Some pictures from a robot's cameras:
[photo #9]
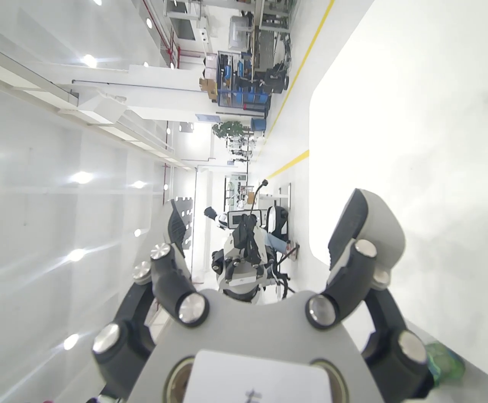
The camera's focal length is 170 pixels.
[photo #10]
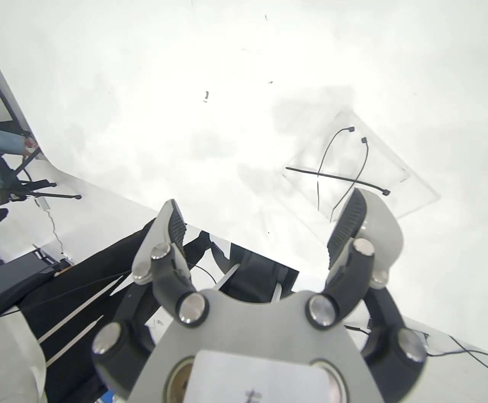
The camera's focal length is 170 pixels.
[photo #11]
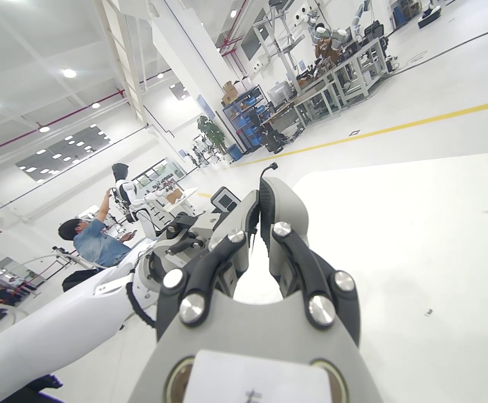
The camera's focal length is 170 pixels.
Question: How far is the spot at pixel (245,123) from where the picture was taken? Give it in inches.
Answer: about 200.8 in

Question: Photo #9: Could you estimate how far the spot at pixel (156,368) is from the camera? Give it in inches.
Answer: about 1.8 in

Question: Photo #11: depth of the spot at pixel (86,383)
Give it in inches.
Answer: about 57.9 in

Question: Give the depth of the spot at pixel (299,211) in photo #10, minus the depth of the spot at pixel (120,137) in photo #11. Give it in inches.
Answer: -225.5 in

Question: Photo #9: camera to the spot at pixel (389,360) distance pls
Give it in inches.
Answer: about 2.2 in

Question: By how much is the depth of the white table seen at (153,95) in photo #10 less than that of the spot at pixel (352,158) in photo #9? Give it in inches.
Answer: 6.9 in

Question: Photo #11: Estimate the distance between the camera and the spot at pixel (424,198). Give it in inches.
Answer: about 14.6 in

